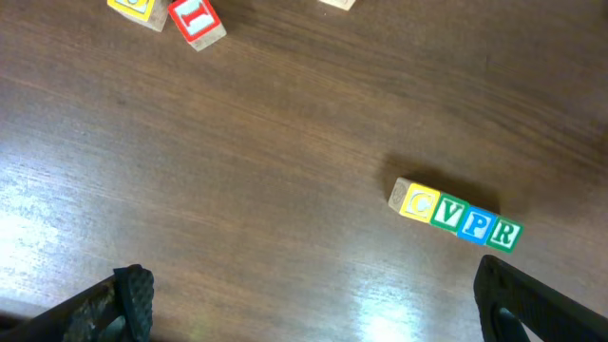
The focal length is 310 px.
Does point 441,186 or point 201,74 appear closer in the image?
point 201,74

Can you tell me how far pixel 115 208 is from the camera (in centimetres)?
27.6

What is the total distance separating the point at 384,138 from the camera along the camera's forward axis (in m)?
0.29

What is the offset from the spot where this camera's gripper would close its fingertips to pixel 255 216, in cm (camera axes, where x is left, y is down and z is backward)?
(4.6, 0.8, -19.4)

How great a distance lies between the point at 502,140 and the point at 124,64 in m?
0.35

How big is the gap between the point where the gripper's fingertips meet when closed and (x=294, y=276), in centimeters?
22.0

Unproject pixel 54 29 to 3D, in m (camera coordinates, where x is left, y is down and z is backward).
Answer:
(0.203, -0.115, -0.248)

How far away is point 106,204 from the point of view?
275 mm

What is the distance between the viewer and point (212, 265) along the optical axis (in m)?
0.29

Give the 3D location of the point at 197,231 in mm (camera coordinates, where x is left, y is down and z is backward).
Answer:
(100, 56, -287)

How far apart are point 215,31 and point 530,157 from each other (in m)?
0.32

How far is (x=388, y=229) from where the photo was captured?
0.30 metres

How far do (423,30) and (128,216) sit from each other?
12.37 inches

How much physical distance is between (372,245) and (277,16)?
22.9cm

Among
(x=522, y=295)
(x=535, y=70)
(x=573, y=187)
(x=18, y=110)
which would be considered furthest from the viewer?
(x=573, y=187)

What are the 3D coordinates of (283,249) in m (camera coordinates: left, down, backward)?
(0.020, 0.075, -0.297)

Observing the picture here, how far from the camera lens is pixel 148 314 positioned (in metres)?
0.09

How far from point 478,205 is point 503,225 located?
3.6cm

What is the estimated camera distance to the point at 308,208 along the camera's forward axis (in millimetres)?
293

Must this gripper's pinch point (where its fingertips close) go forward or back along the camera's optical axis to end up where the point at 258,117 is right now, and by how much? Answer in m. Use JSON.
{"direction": "forward", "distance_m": 0.179}

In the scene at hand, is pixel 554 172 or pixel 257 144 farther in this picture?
pixel 554 172

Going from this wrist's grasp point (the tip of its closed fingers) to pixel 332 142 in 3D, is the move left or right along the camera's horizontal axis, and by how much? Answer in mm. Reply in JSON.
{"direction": "right", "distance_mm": 27}

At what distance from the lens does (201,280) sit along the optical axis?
0.968ft

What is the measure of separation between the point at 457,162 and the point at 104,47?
332mm

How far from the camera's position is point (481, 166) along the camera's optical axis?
0.30 metres

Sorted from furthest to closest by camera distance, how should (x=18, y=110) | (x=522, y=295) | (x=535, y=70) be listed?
(x=535, y=70) → (x=18, y=110) → (x=522, y=295)
